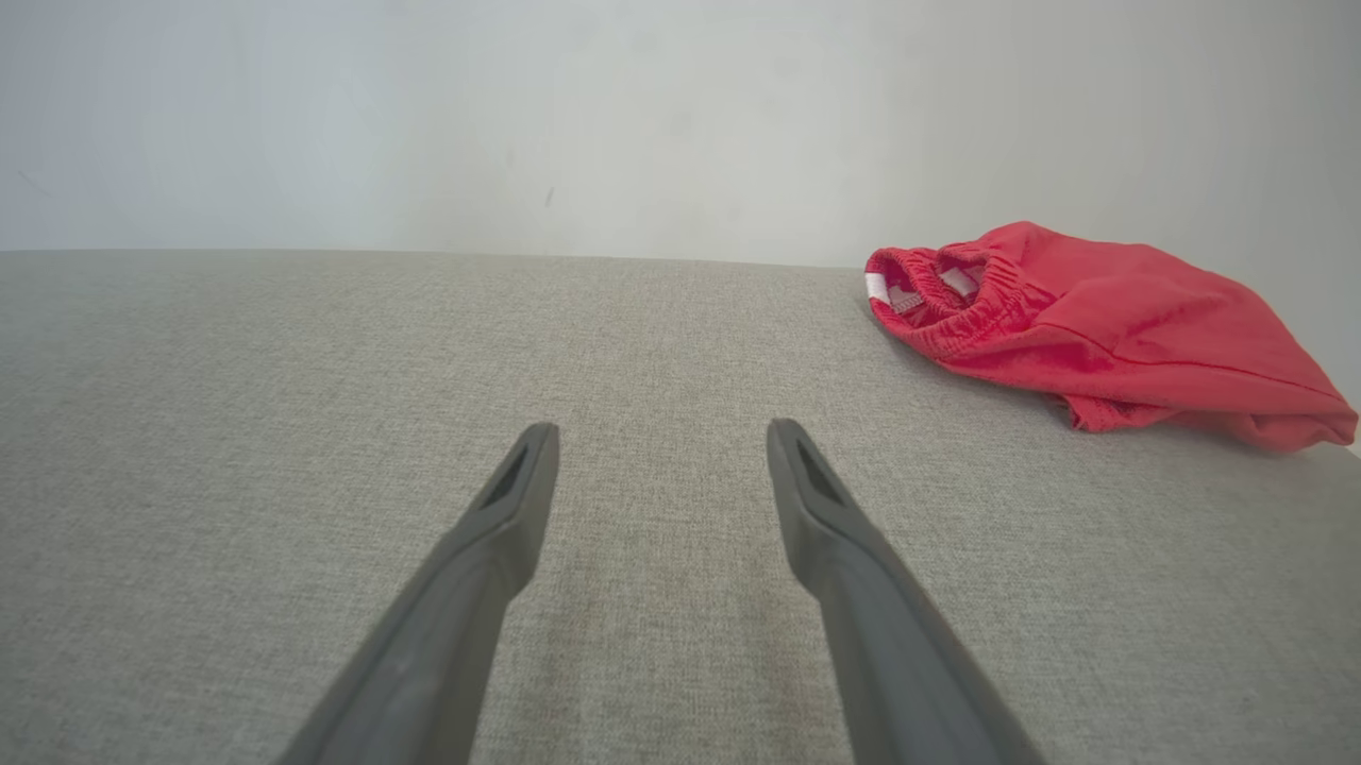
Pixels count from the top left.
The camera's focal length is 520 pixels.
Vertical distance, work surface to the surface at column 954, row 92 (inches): 3.0
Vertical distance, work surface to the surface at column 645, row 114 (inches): 1.6
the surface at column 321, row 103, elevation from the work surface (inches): 1.4
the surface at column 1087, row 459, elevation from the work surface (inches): 0.0
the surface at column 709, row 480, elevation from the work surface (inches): 0.0
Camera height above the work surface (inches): 5.4
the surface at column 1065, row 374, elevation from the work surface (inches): 0.8
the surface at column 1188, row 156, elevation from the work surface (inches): 1.9
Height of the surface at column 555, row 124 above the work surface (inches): 1.0
